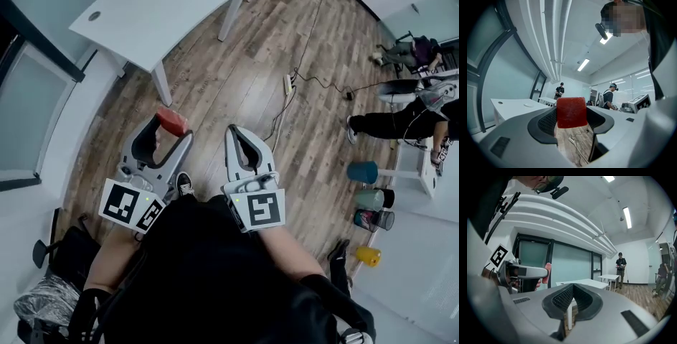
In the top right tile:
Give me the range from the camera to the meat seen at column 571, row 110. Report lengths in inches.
3.5 inches.

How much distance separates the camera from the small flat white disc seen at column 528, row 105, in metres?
0.628 metres.

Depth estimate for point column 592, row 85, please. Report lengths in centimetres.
421.3 centimetres.

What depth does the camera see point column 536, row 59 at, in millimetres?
1089 millimetres.

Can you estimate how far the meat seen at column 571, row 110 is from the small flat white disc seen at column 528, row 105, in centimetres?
94.1 centimetres.

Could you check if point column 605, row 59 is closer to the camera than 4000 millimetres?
Yes.

